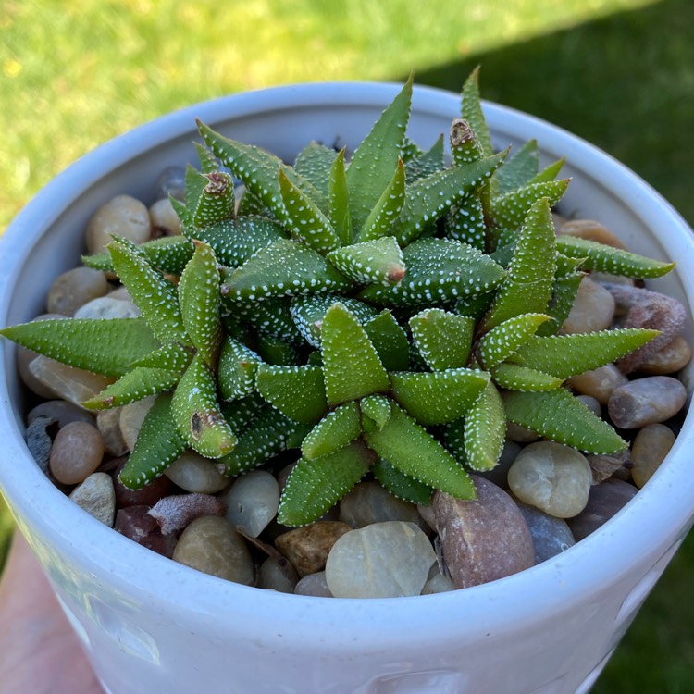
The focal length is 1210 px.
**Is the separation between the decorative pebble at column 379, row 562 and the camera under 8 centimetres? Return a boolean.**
False

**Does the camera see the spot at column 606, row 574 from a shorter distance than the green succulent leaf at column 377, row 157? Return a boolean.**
True

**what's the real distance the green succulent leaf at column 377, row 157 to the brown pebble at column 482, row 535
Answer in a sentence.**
The distance from the green succulent leaf at column 377, row 157 to the brown pebble at column 482, row 535 is 70 millimetres.

